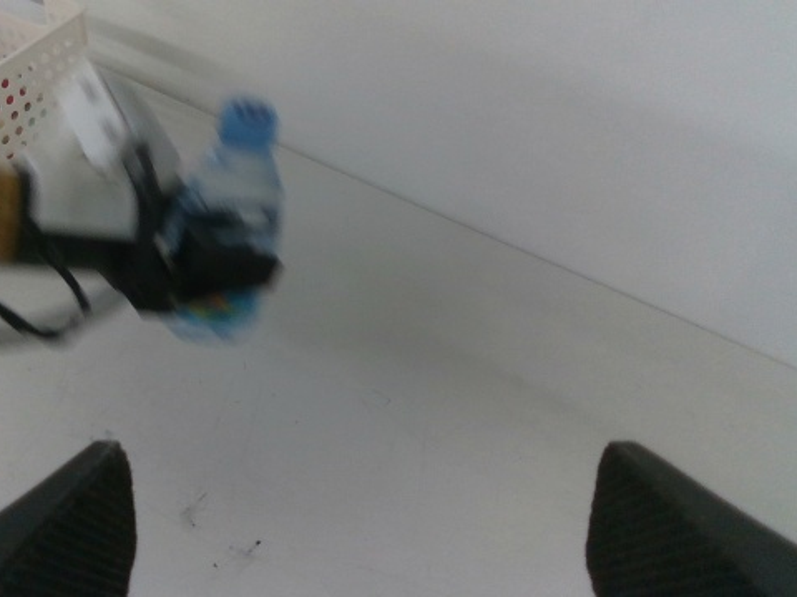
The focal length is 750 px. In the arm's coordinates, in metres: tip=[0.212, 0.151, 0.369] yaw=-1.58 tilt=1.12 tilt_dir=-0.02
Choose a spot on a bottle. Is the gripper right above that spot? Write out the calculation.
Bottle: pixel (226, 206)
Going straight down, the gripper lands: below the image
Error right in the image ≈ -0.055 m
Error up in the image ≈ 0.263 m
Image right, in the arm's axes = (cos(yaw), sin(yaw)) = (cos(-1.58), sin(-1.58)) = (-0.009, -1.000)
Image up, in the arm's axes = (-sin(yaw), cos(yaw)) = (1.000, -0.009)
Move = error right * image right + error up * image up = -0.055 * (-0.009, -1.000) + 0.263 * (1.000, -0.009) = (0.263, 0.053) m
Target = tip + move = (0.212, 0.151) + (0.263, 0.053) = (0.475, 0.204) m
Length of the move = sqrt(0.263^2 + 0.053^2) = 0.268 m
Lined up (within 0.02 m)? 0.268 >= 0.02, so no
